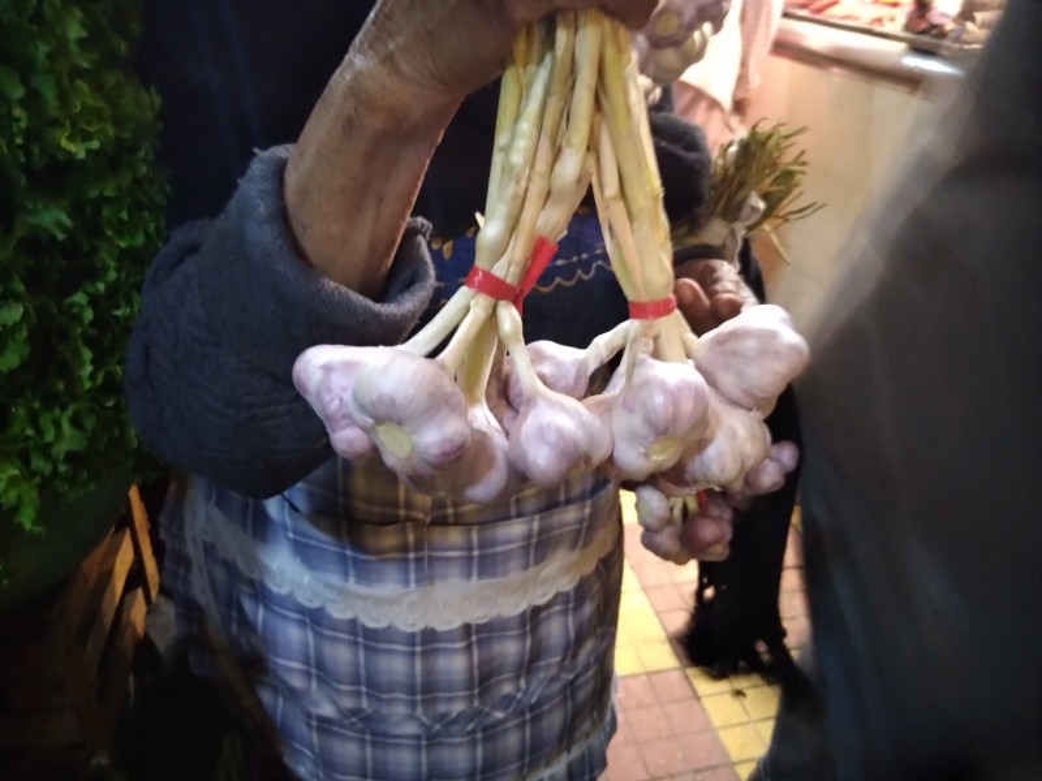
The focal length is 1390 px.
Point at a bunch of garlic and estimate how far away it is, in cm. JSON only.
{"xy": [547, 385], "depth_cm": 69.2}
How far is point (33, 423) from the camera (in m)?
0.939
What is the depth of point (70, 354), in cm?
94.5
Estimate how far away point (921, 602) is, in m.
0.748
